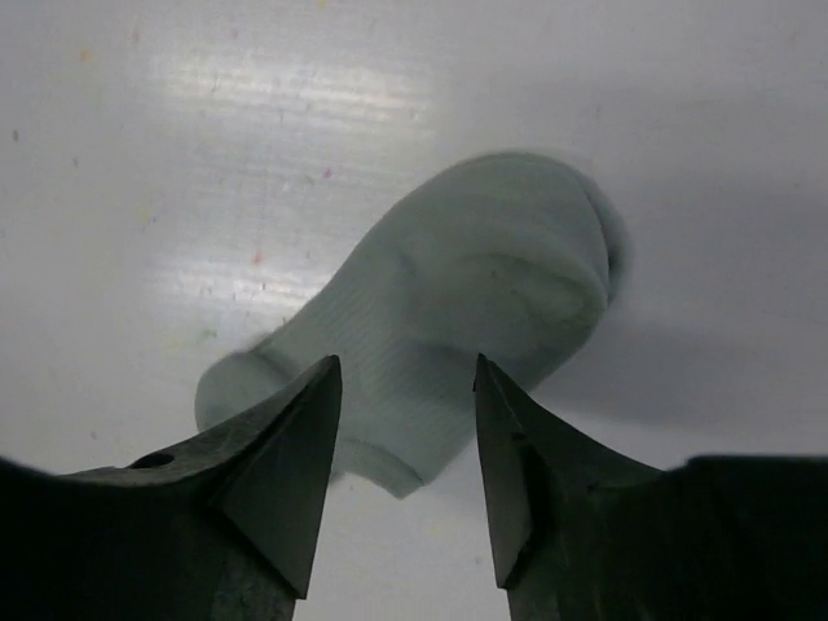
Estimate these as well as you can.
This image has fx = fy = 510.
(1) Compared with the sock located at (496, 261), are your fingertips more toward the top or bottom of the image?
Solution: The fingertips are closer to the bottom edge than the sock located at (496, 261).
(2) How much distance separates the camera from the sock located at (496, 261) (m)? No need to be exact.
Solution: Maybe 0.16 metres.
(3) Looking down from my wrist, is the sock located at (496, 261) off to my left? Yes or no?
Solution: no
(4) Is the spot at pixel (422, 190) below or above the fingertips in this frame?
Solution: In the frame, the spot at pixel (422, 190) is above the fingertips.
